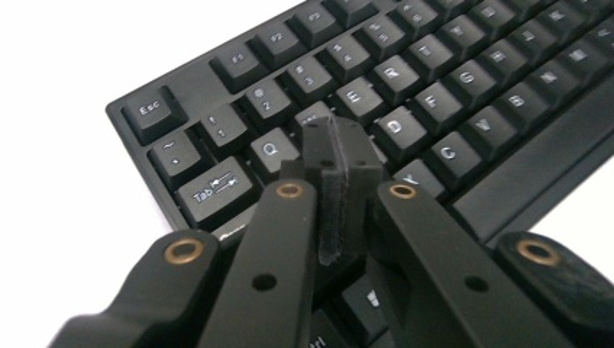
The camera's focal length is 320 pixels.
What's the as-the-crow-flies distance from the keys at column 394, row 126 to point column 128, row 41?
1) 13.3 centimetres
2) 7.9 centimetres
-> 1
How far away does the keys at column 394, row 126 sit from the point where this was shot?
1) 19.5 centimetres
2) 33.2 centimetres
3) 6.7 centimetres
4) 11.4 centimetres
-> 4
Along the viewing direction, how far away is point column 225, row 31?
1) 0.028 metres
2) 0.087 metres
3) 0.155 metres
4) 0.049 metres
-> 3
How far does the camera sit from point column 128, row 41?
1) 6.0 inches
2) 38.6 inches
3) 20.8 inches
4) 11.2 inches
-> 1
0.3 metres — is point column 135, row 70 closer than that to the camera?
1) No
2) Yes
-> 2
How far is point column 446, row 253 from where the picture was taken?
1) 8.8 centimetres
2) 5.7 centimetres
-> 2
